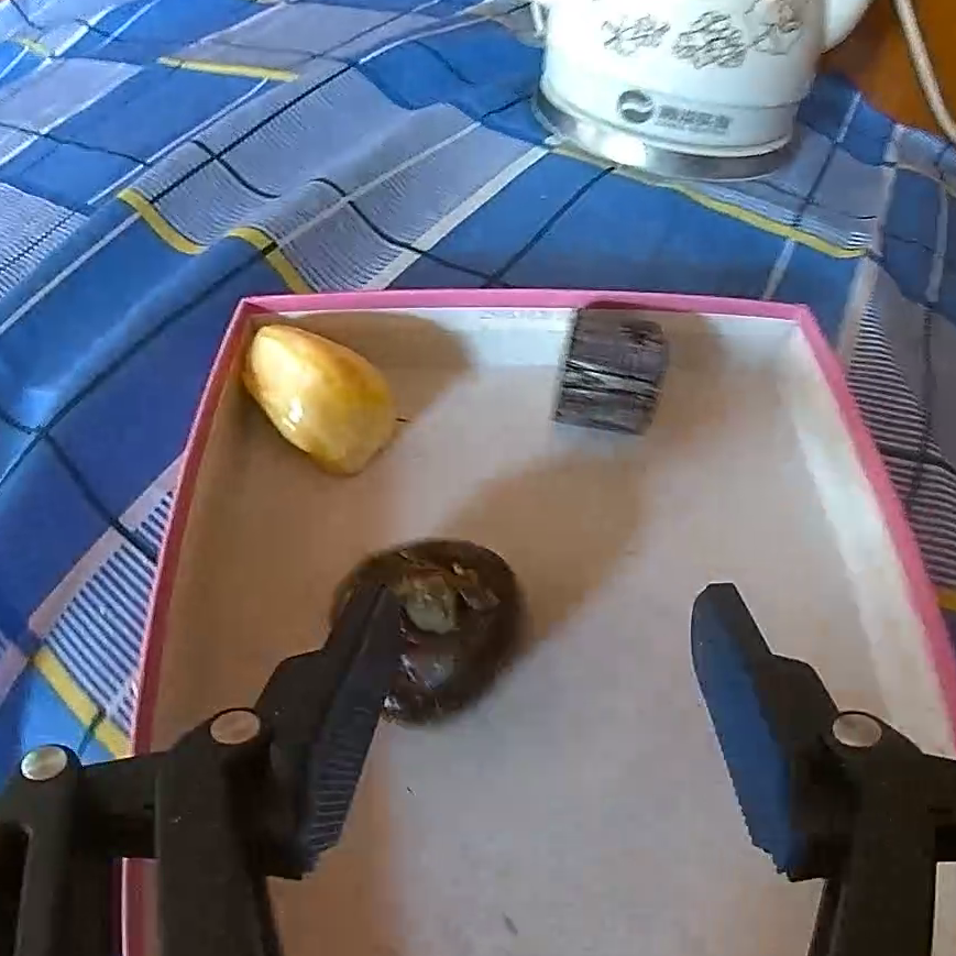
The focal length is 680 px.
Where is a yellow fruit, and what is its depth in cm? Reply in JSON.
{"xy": [330, 403], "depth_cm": 18.0}
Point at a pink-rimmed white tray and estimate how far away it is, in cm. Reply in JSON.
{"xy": [545, 890], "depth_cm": 12.7}
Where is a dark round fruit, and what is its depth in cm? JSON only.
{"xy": [459, 592], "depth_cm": 14.9}
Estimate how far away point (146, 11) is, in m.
0.477
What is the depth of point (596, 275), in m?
0.266
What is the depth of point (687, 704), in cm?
15.9
